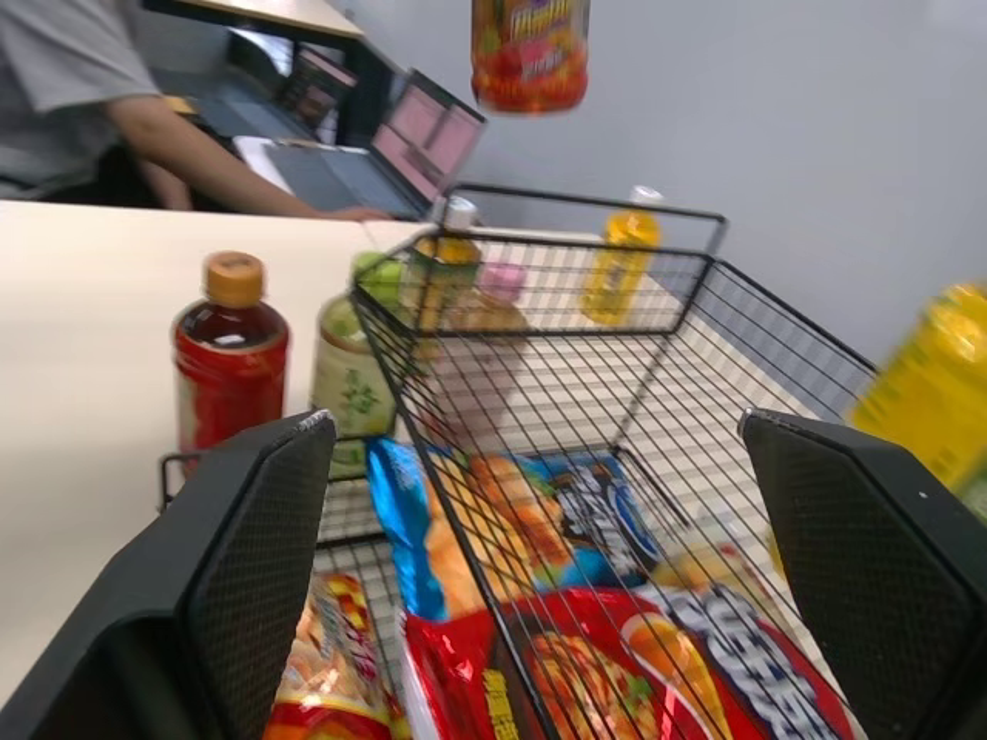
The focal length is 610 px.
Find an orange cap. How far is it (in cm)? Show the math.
Location: (235, 273)
Opposite edges: (205, 279), (262, 279)
Apparent size = 262 − 205 = 57 px
Actual size ≈ 2.7 cm
Depth = focal length × actual size ÷ apparent size = 610 × 2.7 ÷ 57 = 28.9 cm
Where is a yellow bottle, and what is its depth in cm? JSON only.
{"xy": [608, 292], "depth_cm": 69.1}
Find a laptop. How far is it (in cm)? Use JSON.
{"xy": [429, 131], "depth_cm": 119.5}
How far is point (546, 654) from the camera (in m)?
0.252
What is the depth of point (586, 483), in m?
0.344
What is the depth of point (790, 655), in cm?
26.3
